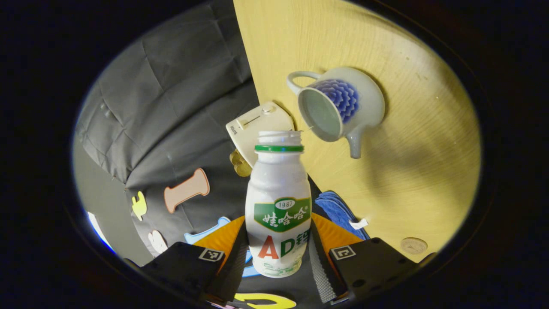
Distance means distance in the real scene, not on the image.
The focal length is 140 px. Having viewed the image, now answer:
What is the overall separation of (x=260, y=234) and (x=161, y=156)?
966 millimetres

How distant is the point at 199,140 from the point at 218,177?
0.948ft

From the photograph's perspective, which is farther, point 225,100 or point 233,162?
point 225,100

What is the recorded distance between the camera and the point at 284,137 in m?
0.092

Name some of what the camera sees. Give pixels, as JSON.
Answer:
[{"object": "white open-necked water bottle", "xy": [278, 206]}, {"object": "white teapot", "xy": [339, 107]}, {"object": "blue cloth", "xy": [341, 210]}, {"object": "round brown coaster", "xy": [414, 246]}]

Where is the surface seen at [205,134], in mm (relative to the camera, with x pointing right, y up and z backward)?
(-387, 140, -694)

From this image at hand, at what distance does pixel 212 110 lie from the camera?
25.40 inches

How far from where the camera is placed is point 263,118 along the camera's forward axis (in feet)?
1.142

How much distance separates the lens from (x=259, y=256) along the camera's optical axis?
3.71 inches

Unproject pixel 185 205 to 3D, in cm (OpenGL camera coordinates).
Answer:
(-45.5, -28.4, -55.4)

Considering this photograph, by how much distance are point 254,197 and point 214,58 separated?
834 millimetres

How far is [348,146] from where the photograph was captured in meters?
0.229

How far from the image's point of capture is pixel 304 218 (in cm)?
9.6

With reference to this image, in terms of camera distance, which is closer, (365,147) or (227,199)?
(365,147)

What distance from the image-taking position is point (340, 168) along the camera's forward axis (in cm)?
30.3

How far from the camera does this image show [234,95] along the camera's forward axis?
0.629 m

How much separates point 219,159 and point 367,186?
0.616 m

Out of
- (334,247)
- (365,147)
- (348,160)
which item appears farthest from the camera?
(348,160)
